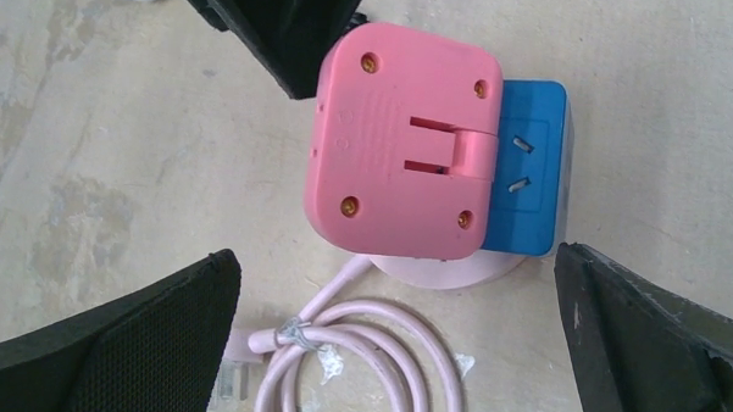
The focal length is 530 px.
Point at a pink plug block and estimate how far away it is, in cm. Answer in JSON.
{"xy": [411, 84], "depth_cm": 14.9}
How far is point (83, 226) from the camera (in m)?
0.35
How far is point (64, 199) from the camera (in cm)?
35.6
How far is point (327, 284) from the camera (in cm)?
27.6
